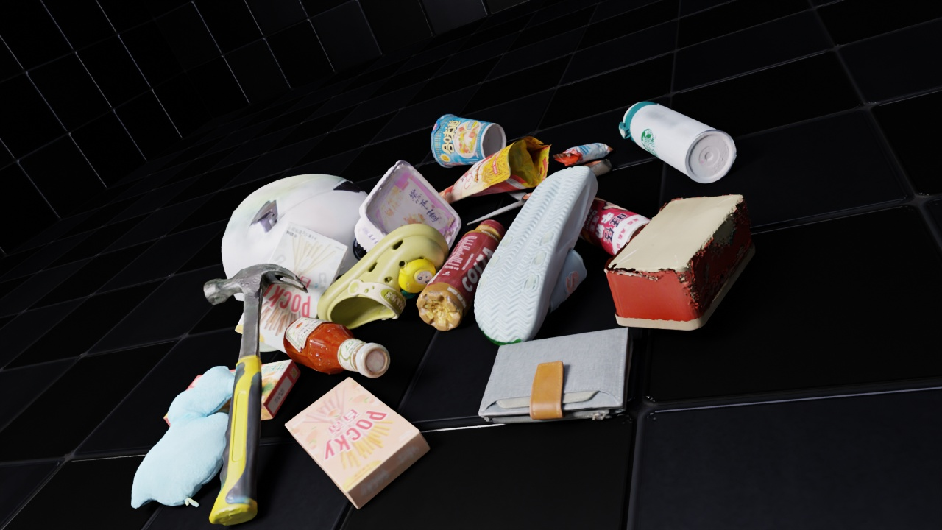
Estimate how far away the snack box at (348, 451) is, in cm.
65.8
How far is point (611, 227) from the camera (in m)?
0.752
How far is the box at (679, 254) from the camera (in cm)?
64.0
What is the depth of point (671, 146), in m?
0.884
